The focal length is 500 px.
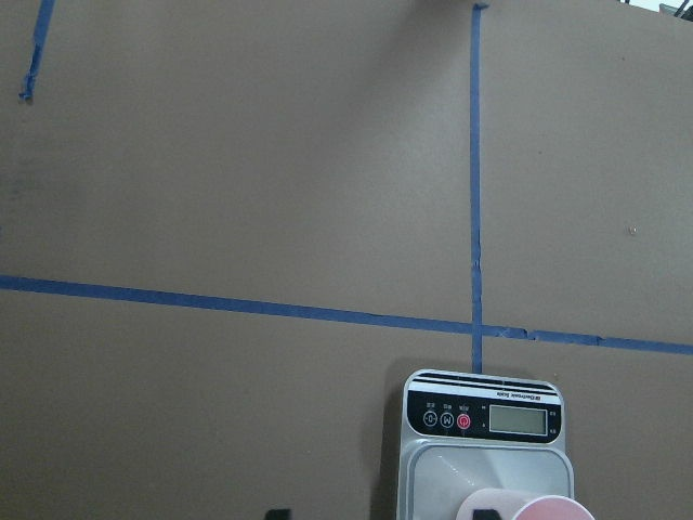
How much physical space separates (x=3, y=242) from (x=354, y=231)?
275 millimetres

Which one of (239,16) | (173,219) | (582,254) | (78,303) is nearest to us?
(78,303)

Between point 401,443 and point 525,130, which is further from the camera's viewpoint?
point 525,130

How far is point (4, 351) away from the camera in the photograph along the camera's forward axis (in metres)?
0.36

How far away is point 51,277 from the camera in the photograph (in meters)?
0.38

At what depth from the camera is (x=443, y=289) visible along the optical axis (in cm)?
45.7

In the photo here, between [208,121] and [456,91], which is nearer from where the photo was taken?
[208,121]

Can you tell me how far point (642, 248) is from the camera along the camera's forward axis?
20.49 inches

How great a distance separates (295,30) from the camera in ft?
1.57

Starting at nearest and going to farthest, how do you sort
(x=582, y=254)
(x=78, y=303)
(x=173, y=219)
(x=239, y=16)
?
(x=78, y=303) < (x=173, y=219) < (x=239, y=16) < (x=582, y=254)

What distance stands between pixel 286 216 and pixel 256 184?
0.04m

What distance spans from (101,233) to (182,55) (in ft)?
0.57

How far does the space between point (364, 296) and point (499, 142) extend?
0.21 m

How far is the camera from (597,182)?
52.4cm

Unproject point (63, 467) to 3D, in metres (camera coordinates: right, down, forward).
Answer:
(-0.202, 0.146, 0.357)

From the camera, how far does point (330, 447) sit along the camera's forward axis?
40.4 centimetres

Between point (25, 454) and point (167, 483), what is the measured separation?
3.93 inches

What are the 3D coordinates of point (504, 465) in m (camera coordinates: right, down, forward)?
(0.125, 0.161, 0.400)

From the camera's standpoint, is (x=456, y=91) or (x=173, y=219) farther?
(x=456, y=91)

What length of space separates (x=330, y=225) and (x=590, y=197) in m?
0.28

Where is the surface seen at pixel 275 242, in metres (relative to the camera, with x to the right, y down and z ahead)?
(-0.061, -0.018, 0.429)

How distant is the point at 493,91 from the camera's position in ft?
1.70

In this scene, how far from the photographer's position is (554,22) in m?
0.56
